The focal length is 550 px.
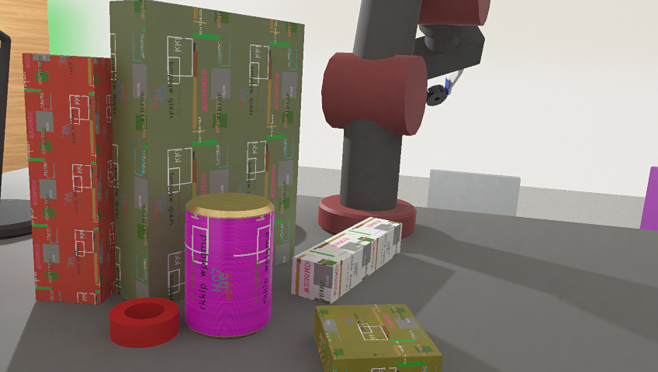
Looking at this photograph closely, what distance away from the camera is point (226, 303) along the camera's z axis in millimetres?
445

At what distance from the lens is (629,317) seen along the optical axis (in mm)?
547

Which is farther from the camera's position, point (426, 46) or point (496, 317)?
point (426, 46)

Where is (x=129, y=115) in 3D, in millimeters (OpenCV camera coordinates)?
(-173, -61, 477)

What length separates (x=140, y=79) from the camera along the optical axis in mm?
460

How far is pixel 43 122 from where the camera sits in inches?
18.59

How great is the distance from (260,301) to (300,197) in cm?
52.2

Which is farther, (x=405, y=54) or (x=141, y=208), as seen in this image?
(x=405, y=54)

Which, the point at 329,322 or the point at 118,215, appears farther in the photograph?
the point at 118,215

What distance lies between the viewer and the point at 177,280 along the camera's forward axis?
0.518m

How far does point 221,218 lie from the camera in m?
0.430

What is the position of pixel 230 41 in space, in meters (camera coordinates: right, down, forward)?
(-0.093, -0.137, 0.520)

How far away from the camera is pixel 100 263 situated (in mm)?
499

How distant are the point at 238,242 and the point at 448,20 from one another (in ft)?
1.827

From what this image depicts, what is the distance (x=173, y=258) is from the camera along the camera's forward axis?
510 millimetres

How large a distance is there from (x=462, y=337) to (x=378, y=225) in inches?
8.51

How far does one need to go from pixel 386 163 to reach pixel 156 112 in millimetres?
367
